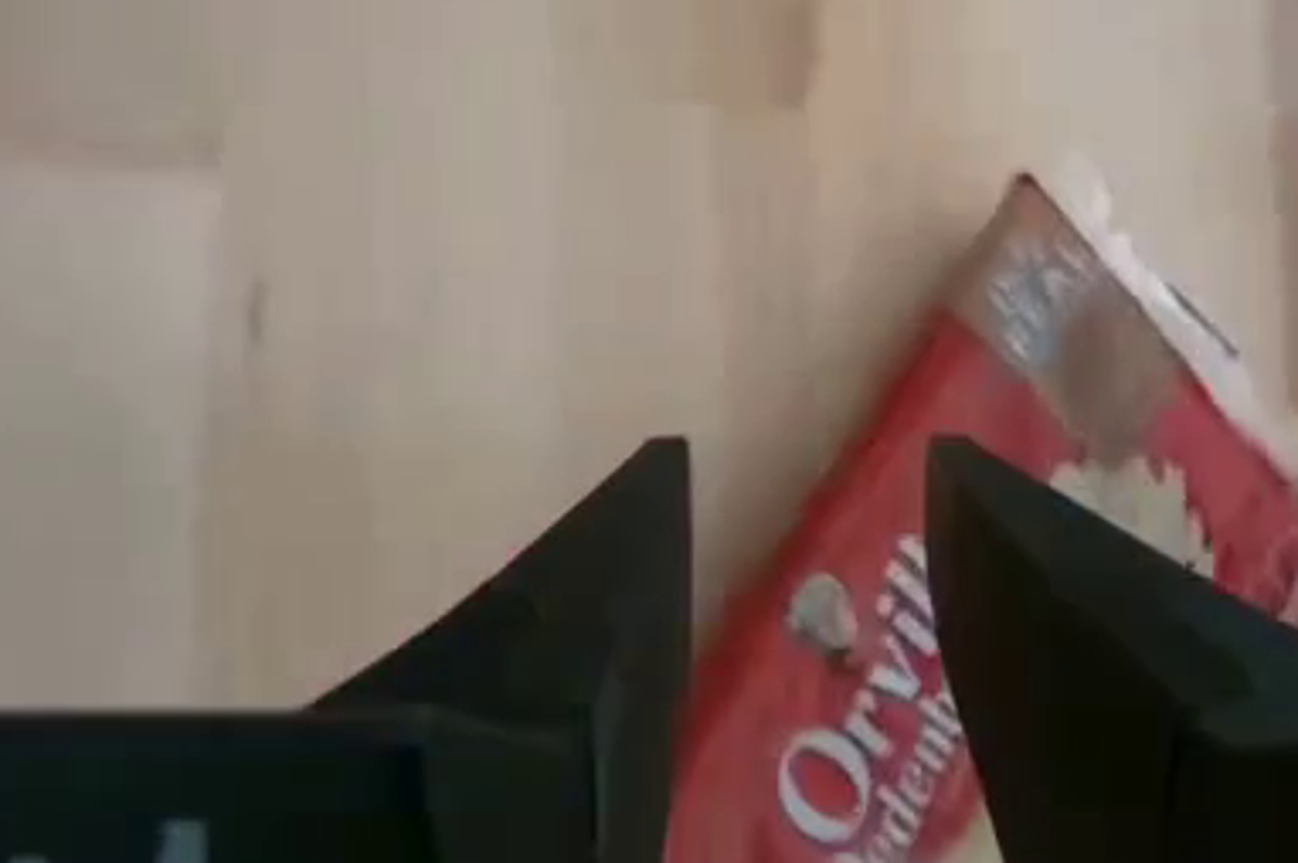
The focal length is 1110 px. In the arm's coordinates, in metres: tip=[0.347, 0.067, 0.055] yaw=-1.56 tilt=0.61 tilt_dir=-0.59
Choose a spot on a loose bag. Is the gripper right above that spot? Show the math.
Loose bag: at (1007, 412)
Where the gripper would land: (614, 461)
Error right in the picture ≈ 0.062 m
Error up in the picture ≈ 0.008 m
Picture right, in the arm's axes = (cos(yaw), sin(yaw)) = (cos(-1.56), sin(-1.56)) = (0.011, -1.000)
Picture up, in the arm's axes = (-sin(yaw), cos(yaw)) = (1.000, 0.011)
Move = error right · picture right + error up · picture up = 0.062 · (0.011, -1.000) + 0.008 · (1.000, 0.011) = (0.009, -0.062) m
Goal = tip + move = (0.347, 0.067) + (0.009, -0.062) = (0.356, 0.005) m
Distance to move = √(0.009² + (-0.062)²) = 0.063 m
Lined up (within 0.02 m)? 0.063 ≥ 0.02, so no
